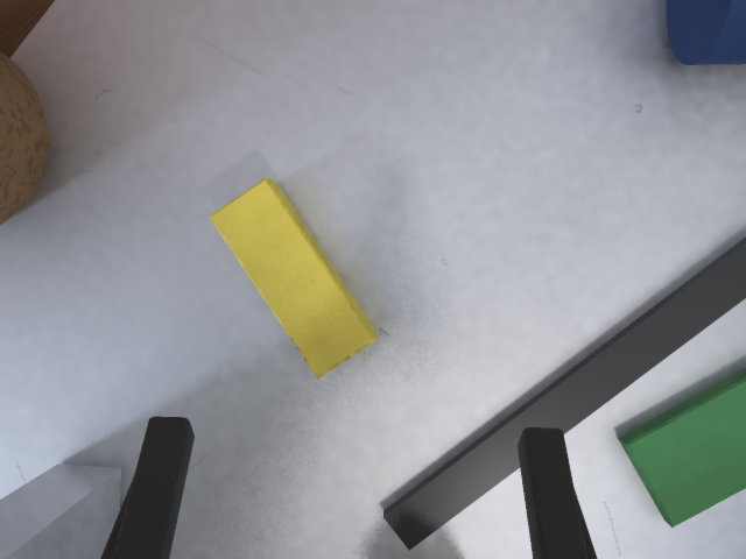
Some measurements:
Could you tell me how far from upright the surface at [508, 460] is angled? 90°
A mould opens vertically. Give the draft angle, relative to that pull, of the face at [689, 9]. 0°
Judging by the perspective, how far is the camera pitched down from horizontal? 87°
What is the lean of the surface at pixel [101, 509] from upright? 0°
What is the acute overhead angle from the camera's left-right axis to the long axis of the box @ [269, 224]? 56°
